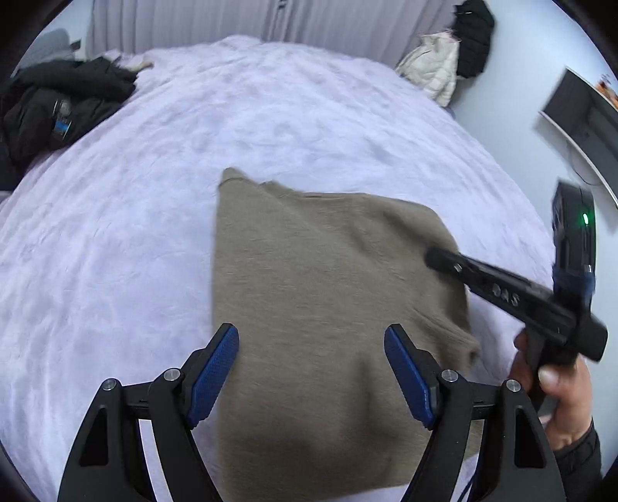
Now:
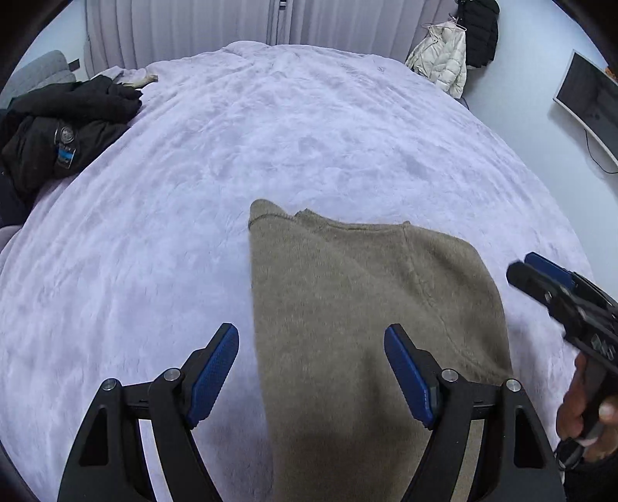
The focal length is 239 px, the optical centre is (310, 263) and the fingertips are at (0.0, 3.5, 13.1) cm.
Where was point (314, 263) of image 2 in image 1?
[273, 223]
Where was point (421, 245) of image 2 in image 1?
[374, 209]
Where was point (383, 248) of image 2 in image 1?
[337, 213]
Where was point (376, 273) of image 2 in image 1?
[329, 234]
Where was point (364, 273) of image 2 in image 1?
[316, 232]
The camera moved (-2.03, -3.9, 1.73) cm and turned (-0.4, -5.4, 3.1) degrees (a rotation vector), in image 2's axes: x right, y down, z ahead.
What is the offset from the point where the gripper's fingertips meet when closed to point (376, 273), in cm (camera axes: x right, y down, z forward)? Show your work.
Match in image 1: (329, 234)
Lens distortion: small
With the camera's turn undone = (329, 234) rotated by (0.4, 5.4, -3.1) degrees = (350, 230)
Disparity in y = 230 - 273 = -43 px
Pixels from centre = 230 - 263 = -33 px
Depth = (focal length × move down - pixels from centre × move ahead) / disparity = (239 × (-3.9) - (-33) × 1.73) / (-43) = (-932.1 - (-57.09)) / (-43) = -875.01 / (-43) = 20.3 cm
Right of the camera = (x - centre x) × depth / focal length = (376 - 310) × 20.3 / 239 = 5.6 cm
Down from the camera = (y - centre y) × depth / focal length = (273 - 263) × 20.3 / 239 = 0.8 cm
From the fingertips = (right, down, depth) - fingertips = (5.6, 0.8, 20.3) - (0.0, 3.5, 13.1) = (5.6, -2.7, 7.2) cm
Is that point where the fingertips would close? no
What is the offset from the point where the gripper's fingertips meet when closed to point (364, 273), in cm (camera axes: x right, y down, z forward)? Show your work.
Match in image 1: (316, 232)
Lens distortion: small
With the camera's turn undone = (316, 232) rotated by (0.4, 5.4, -3.1) degrees = (337, 229)
Disparity in y = 229 - 273 = -44 px
Pixels from centre = 229 - 263 = -34 px
Depth = (focal length × move down - pixels from centre × move ahead) / disparity = (239 × (-3.9) - (-34) × 1.73) / (-44) = (-932.1 - (-58.82)) / (-44) = -873.28 / (-44) = 19.8 cm
Right of the camera = (x - centre x) × depth / focal length = (364 - 310) × 19.8 / 239 = 4.5 cm
Down from the camera = (y - centre y) × depth / focal length = (273 - 263) × 19.8 / 239 = 0.8 cm
From the fingertips = (right, down, depth) - fingertips = (4.5, 0.8, 19.8) - (0.0, 3.5, 13.1) = (4.5, -2.7, 6.7) cm
Is that point where the fingertips would close? no
